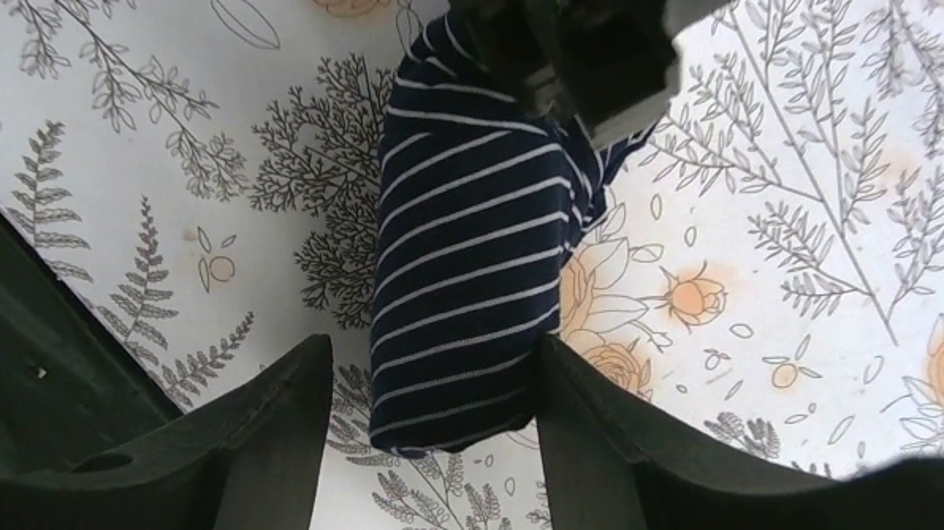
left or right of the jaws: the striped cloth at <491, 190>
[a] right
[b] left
[a] right
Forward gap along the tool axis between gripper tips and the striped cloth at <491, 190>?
1.4cm
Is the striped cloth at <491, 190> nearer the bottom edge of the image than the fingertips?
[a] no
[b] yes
[a] no
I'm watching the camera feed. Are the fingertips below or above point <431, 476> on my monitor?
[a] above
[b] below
[a] above
